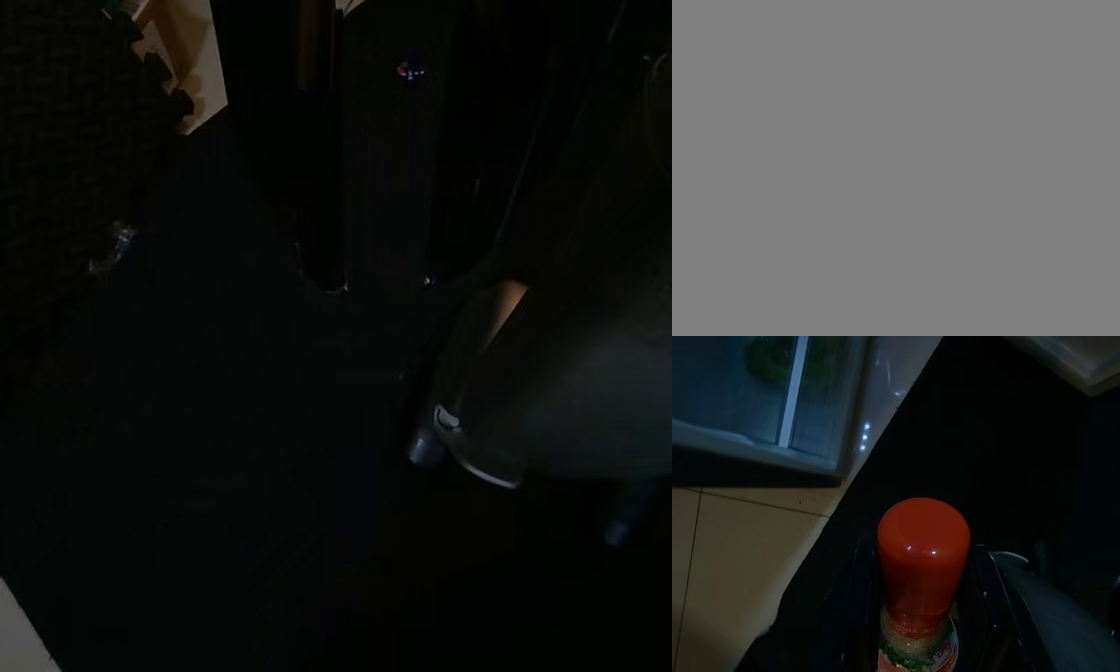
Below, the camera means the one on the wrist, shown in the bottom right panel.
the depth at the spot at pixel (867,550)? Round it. Estimated at 9 cm.
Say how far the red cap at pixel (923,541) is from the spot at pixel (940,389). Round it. Roughly 59 cm.
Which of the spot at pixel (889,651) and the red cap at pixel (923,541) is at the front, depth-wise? The red cap at pixel (923,541) is nearer.
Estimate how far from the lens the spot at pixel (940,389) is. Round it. Its depth is about 59 cm.
